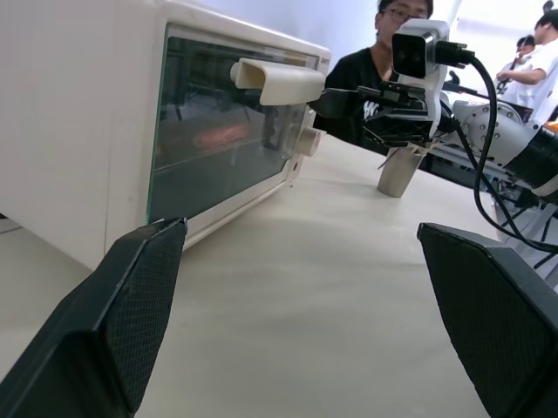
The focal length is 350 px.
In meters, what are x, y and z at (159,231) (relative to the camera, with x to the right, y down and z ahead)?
(-0.029, 0.005, 0.083)

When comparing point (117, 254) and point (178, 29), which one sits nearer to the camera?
point (117, 254)

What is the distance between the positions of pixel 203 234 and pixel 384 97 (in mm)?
232

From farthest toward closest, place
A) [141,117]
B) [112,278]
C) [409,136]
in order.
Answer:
[409,136], [141,117], [112,278]

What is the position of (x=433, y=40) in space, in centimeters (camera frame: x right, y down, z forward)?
(14.4, -15.8, 31.5)

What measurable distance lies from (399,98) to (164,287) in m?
0.326

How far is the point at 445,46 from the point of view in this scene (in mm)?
316

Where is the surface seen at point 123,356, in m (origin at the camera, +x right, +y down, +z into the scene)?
(-0.029, 0.027, 0.063)

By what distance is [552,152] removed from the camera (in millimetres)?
336

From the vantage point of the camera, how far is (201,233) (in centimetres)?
28.2

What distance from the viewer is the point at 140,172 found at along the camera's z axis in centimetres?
23.1

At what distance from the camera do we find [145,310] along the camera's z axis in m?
0.070

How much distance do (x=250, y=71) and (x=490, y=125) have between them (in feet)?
0.799

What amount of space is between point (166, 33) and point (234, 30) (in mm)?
42

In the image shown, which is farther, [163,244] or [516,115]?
[516,115]

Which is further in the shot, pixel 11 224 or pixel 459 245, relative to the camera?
pixel 11 224

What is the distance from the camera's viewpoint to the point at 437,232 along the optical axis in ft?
0.304

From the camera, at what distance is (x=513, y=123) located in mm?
349

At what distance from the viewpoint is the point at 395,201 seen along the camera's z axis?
22.87 inches

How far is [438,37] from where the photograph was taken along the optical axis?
0.321 metres

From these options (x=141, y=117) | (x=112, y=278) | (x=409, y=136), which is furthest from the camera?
(x=409, y=136)

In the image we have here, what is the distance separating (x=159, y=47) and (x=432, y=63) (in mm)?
254

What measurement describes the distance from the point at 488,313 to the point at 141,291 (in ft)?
0.230
